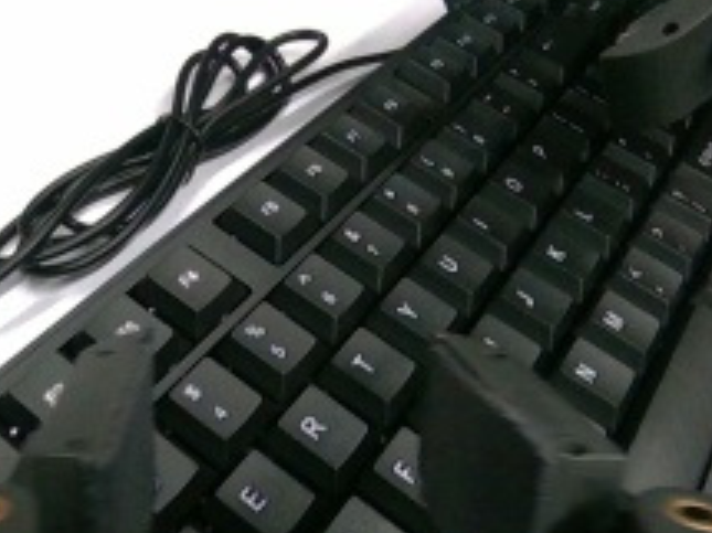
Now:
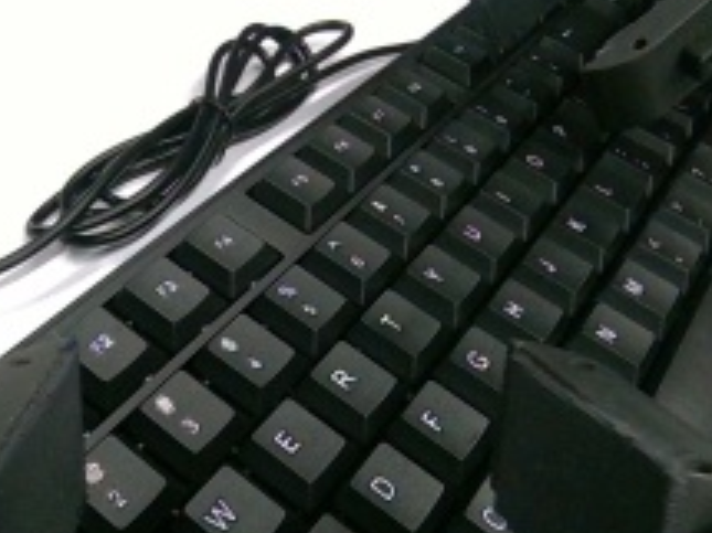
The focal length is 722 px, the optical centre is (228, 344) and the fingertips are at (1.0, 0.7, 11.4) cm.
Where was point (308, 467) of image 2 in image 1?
[275, 526]
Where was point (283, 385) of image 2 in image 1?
[249, 436]
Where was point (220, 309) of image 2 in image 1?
[184, 352]
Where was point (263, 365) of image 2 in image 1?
[229, 414]
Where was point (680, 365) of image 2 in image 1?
[660, 404]
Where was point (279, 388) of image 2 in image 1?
[245, 440]
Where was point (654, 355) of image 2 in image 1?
[633, 394]
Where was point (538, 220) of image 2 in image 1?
[516, 248]
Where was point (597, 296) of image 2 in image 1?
[576, 331]
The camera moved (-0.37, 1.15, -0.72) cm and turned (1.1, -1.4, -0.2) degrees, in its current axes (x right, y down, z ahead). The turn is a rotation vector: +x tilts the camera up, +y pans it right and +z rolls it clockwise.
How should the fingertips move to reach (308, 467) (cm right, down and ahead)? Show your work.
Match in image 1: (275, 526)
Lens distortion: small
Without the rotation = (275, 526) rotated by (-1.1, 1.4, 0.2) degrees = (292, 541)
Parallax in y = 541 - 467 = 74 px
Pixels from centre = 541 - 344 = 197 px
Depth = (focal length · move down - pixels from centre · move ahead) / parallax = (722 · 1.15 - 197 · (-0.72)) / 74 = (830.3 - (-141.84)) / 74 = 972.14 / 74 = 13.1 cm
Right of the camera = (x - centre x) · depth / focal length = (308 - 228) · 13.1 / 722 = 1.5 cm
Down from the camera = (y - centre y) · depth / focal length = (467 - 344) · 13.1 / 722 = 2.2 cm
From the fingertips = (right, down, depth) - fingertips = (1.5, 2.2, 13.1) - (1.0, 0.7, 11.4) = (0.5, 1.5, 1.7) cm
If I closed now, would that point be between the fingertips? no
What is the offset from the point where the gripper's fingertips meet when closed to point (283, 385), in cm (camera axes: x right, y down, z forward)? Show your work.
Match in image 1: (249, 436)
Lens distortion: small
Without the rotation = (249, 436) rotated by (-1.1, 1.4, 0.2) degrees = (266, 450)
Parallax in y = 450 - 385 = 65 px
Pixels from centre = 450 - 344 = 106 px
Depth = (focal length · move down - pixels from centre · move ahead) / parallax = (722 · 1.15 - 106 · (-0.72)) / 65 = (830.3 - (-76.32)) / 65 = 906.62 / 65 = 13.9 cm
Right of the camera = (x - centre x) · depth / focal length = (283 - 228) · 13.9 / 722 = 1.1 cm
Down from the camera = (y - centre y) · depth / focal length = (385 - 344) · 13.9 / 722 = 0.8 cm
From the fingertips = (right, down, depth) - fingertips = (1.1, 0.8, 13.9) - (1.0, 0.7, 11.4) = (0.1, 0.1, 2.5) cm
If I closed now, would that point be between the fingertips? no
